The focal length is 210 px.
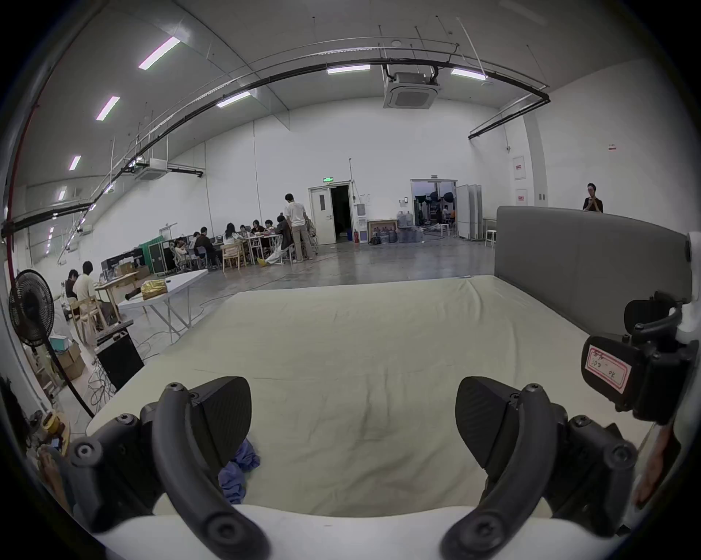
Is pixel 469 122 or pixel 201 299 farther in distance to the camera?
pixel 469 122

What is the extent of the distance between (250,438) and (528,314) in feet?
3.859

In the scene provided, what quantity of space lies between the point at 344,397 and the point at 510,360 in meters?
0.552

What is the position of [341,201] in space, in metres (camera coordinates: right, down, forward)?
(-0.322, -2.667, 6.645)

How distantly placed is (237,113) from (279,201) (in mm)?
3582

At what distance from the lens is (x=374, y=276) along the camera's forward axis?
3.273m

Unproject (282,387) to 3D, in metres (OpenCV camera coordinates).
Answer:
(-0.209, 0.328, 0.560)

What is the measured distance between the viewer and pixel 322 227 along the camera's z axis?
22.057 ft

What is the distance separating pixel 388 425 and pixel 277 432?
0.897 feet

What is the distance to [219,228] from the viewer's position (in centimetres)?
683.7

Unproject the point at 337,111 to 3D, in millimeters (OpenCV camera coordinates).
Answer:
(-451, -5633, 5377)

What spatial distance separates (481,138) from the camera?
5210 millimetres

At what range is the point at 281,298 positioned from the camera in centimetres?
129.3

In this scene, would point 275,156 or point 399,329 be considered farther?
point 275,156

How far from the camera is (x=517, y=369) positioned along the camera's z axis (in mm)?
481

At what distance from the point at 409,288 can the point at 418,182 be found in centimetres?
632.4

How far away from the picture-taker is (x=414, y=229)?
5.964 meters

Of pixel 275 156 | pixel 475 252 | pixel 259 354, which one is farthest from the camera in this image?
pixel 275 156

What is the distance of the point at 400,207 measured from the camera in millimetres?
6347

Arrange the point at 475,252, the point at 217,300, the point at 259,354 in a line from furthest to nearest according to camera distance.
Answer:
the point at 475,252
the point at 217,300
the point at 259,354

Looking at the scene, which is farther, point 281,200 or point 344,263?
point 281,200

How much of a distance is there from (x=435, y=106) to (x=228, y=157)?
7640 mm

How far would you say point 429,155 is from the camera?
5.712m
